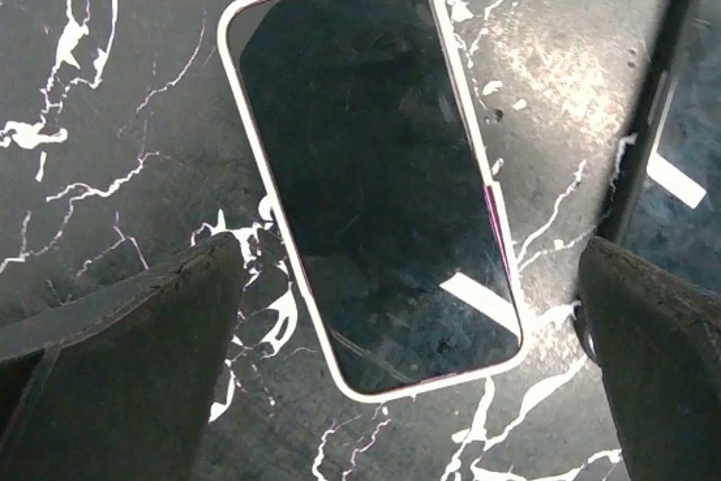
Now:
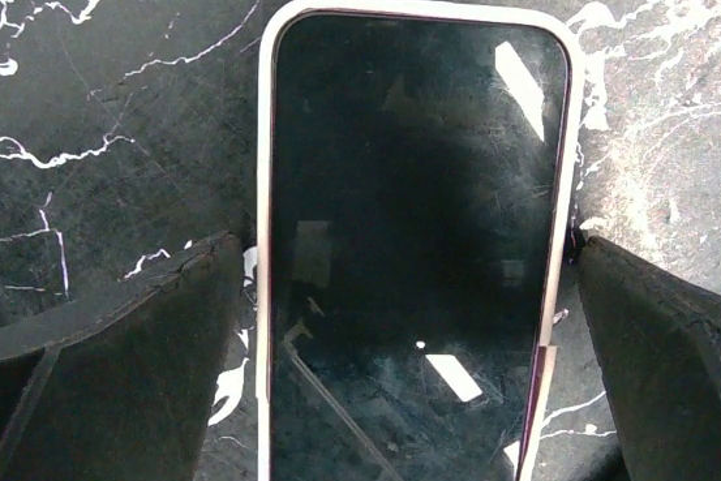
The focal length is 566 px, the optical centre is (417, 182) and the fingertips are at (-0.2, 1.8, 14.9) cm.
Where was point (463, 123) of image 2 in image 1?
[370, 46]
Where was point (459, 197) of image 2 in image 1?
[386, 101]
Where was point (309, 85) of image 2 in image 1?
[258, 61]
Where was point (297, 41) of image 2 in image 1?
[238, 34]
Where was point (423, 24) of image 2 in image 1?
out of view
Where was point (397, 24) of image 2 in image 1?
out of view
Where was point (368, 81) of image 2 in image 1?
[295, 43]
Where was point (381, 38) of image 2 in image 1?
[292, 10]
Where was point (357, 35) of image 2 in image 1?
[275, 14]
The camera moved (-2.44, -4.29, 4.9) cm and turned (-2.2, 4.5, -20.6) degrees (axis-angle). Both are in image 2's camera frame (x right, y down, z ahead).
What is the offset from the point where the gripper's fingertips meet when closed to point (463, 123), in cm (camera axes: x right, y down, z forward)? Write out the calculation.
Same point in image 1: (370, 46)
Lens distortion: small
Without the rotation = (370, 46) rotated by (2.2, -4.5, 20.6) degrees = (381, 6)
Shift in y = 6 - 123 = -117 px
Pixels from centre = 6 - 182 = -176 px
Depth = (focal length * move down - pixels from centre * move ahead) / shift = (566 * (-4.29) - (-176) * 4.9) / (-117) = (-2428.14 - (-862.4)) / (-117) = -1565.74 / (-117) = 13.4 cm
Right of the camera = (x - centre x) * depth / focal length = (463 - 417) * 13.4 / 566 = 1.1 cm
Down from the camera = (y - centre y) * depth / focal length = (123 - 182) * 13.4 / 566 = -1.4 cm
Offset = (right, down, depth) - fingertips = (1.1, -1.4, 13.4) - (-0.2, 1.8, 14.9) = (1.3, -3.2, -1.5) cm
Would closing now pinch that exact spot? no
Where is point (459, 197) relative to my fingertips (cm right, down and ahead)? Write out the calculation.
Same point in image 1: (386, 101)
Lens distortion: small
Without the rotation = (386, 101) rotated by (2.2, -4.5, 20.6) degrees = (377, 65)
Shift in y = 65 - 197 = -132 px
Pixels from centre = 65 - 182 = -117 px
Depth = (focal length * move down - pixels from centre * move ahead) / shift = (566 * (-4.29) - (-117) * 4.9) / (-132) = (-2428.14 - (-573.3)) / (-132) = -1854.84 / (-132) = 14.1 cm
Right of the camera = (x - centre x) * depth / focal length = (459 - 417) * 14.1 / 566 = 1.0 cm
Down from the camera = (y - centre y) * depth / focal length = (197 - 182) * 14.1 / 566 = 0.4 cm
Offset = (right, down, depth) - fingertips = (1.0, 0.4, 14.1) - (-0.2, 1.8, 14.9) = (1.2, -1.4, -0.8) cm
Would closing now pinch that exact spot? maybe
